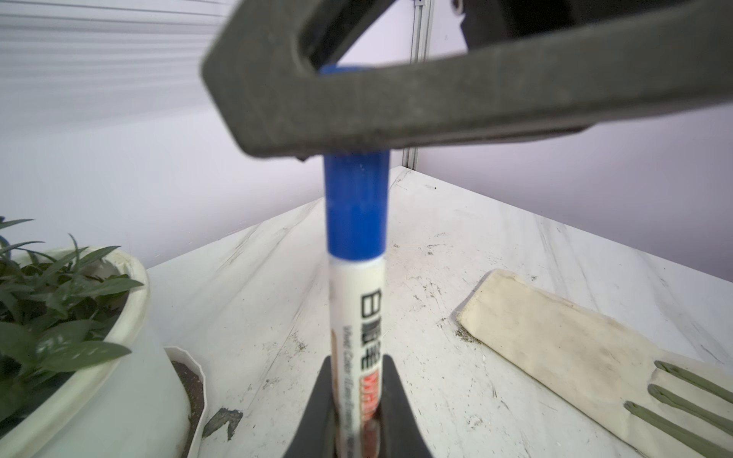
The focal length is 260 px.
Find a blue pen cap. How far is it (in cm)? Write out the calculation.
Pixel: (347, 175)
Edges: (326, 206), (387, 204)
Size in the image = sqrt((387 - 326)^2 + (206 - 204)^2) = 61 px
Actual size: about 1.1 cm
Depth = focal length * actual size / size in the image = 260 * 1.1 / 61 = 4.7 cm
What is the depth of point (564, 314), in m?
0.303
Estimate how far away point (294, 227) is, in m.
0.474
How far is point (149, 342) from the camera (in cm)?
17.0
